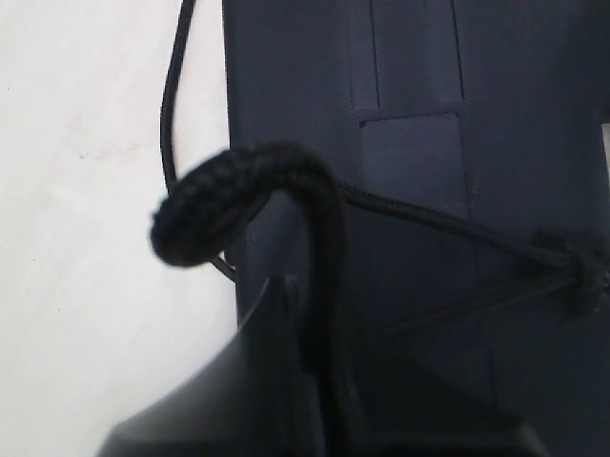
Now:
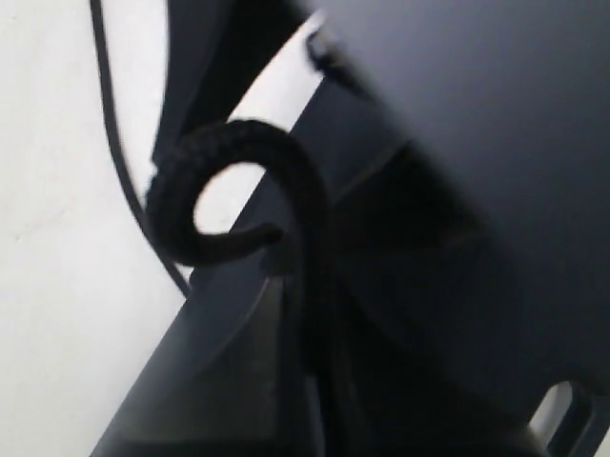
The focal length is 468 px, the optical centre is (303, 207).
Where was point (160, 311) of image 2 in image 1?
[200, 281]
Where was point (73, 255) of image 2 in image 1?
[131, 194]
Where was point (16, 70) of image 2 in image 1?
out of view
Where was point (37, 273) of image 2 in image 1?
[88, 200]
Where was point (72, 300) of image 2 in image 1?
[115, 239]
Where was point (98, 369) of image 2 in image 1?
[117, 318]
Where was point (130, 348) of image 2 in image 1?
[156, 308]
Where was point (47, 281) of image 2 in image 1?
[95, 211]
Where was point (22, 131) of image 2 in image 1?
[119, 52]
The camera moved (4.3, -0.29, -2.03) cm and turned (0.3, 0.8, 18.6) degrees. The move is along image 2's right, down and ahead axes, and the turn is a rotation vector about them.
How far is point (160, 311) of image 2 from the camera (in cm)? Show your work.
Match in image 1: (200, 281)
Lens distortion: small
With the camera's turn undone = (200, 281) rotated by (-0.3, -0.8, -18.6) degrees = (223, 314)
Disparity in x = 223 - 160 = 63 px
Pixels from centre = 223 - 303 = -80 px
Depth = (focal length * move right - pixels from centre * move ahead) / disparity = (468 * 4.3 - (-80) * (-2.03)) / 63 = (2012.4 - 162.4) / 63 = 1850 / 63 = 29.4 cm
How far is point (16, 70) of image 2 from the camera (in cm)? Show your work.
Match in image 1: out of view, so can't triangulate
Depth by eye ≈ 31.5 cm
